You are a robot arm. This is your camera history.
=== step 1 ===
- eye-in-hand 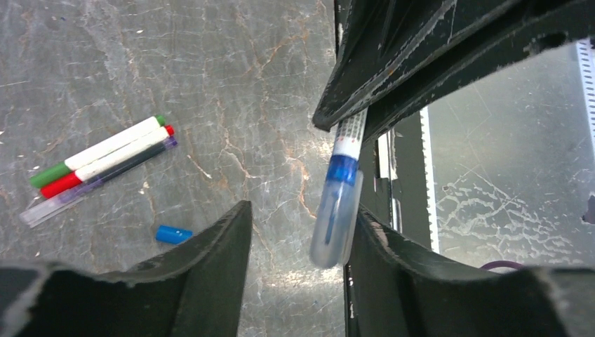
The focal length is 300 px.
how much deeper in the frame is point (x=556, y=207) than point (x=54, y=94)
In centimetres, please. 17.7
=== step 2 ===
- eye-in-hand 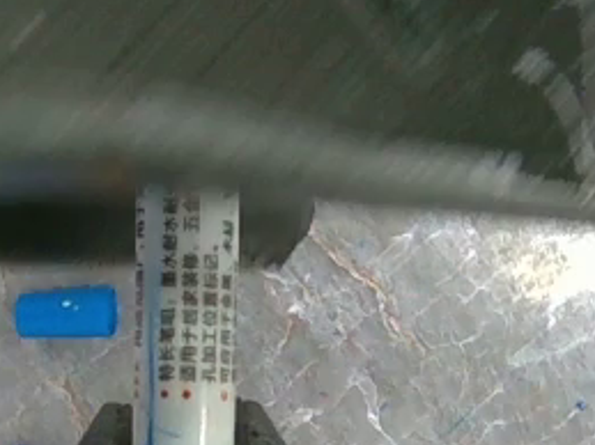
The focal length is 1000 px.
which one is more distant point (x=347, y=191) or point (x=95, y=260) point (x=95, y=260)
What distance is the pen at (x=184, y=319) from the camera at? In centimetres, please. 10.4
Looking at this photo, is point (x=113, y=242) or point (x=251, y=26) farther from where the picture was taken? point (x=113, y=242)
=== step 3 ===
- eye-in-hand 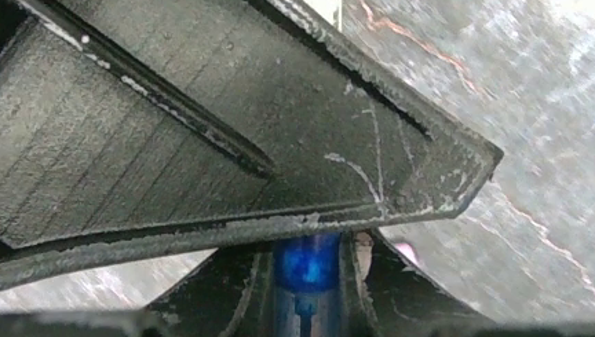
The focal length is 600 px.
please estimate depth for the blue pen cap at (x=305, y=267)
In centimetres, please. 10.4
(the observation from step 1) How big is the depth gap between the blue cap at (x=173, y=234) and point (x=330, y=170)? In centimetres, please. 16.5
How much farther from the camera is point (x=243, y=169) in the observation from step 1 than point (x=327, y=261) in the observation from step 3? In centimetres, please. 22.3
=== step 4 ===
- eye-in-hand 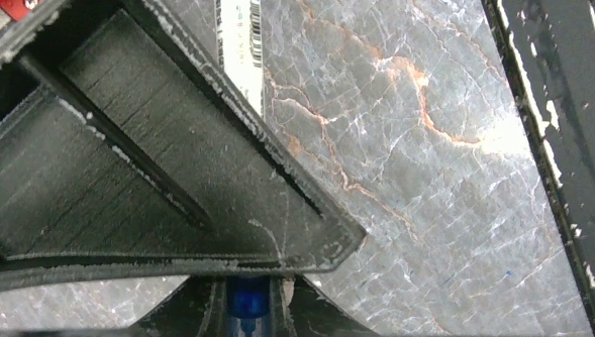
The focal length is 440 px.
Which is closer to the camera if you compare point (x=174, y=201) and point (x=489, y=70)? point (x=174, y=201)
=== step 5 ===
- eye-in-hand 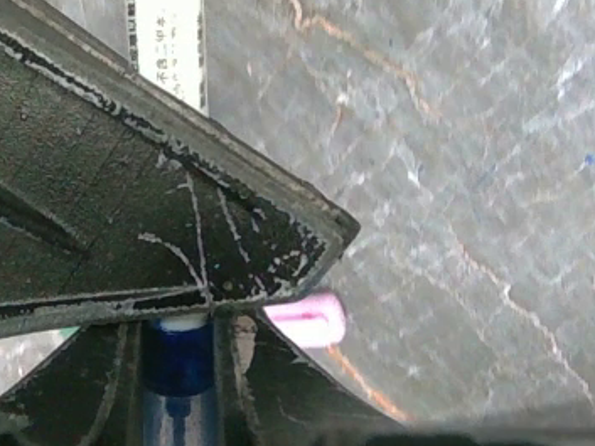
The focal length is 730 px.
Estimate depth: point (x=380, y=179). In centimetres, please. 30.7
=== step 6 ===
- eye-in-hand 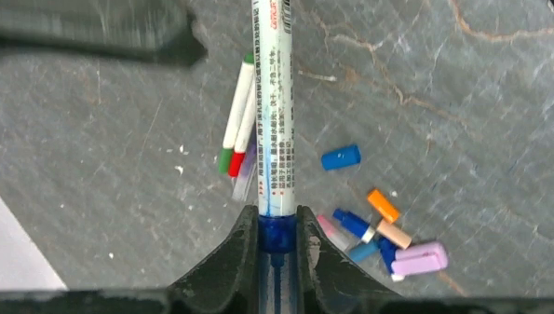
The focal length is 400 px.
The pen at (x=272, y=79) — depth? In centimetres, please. 11.5
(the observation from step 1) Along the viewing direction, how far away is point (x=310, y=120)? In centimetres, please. 35.9
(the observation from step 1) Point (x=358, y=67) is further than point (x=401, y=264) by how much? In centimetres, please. 4.7
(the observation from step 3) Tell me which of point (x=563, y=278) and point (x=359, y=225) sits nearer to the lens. point (x=359, y=225)
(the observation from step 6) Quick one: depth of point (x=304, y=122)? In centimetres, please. 35.6
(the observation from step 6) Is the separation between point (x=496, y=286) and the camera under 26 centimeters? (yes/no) No
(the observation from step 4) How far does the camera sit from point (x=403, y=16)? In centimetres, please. 27.2
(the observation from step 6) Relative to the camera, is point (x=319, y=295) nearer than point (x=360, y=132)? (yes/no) Yes
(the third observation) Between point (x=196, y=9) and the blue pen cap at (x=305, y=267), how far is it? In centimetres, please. 4.7
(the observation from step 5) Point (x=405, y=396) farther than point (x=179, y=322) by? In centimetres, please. 24.9
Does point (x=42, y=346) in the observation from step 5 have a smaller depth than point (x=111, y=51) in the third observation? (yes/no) No
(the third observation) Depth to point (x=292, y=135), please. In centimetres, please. 9.9
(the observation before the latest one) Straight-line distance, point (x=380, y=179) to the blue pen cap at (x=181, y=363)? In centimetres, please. 20.6
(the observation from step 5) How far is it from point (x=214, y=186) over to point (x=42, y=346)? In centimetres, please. 33.5
